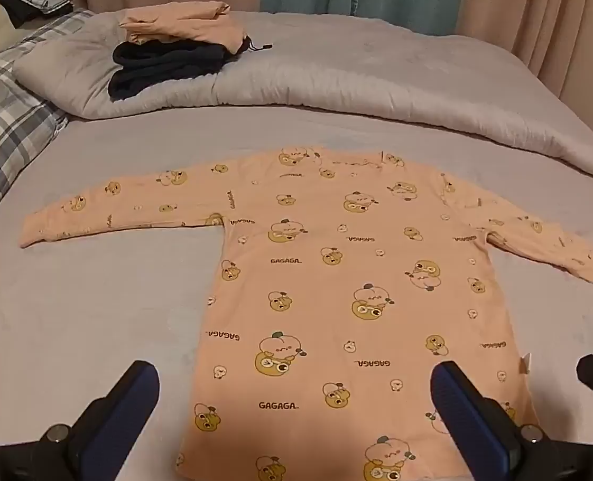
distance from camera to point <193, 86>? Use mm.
498 mm

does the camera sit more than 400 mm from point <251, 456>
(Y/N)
N

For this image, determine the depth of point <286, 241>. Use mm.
339 mm

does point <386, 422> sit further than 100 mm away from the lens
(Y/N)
Y

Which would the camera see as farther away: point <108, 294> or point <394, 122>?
Point <394, 122>

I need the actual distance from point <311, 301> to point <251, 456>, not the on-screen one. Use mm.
144 mm

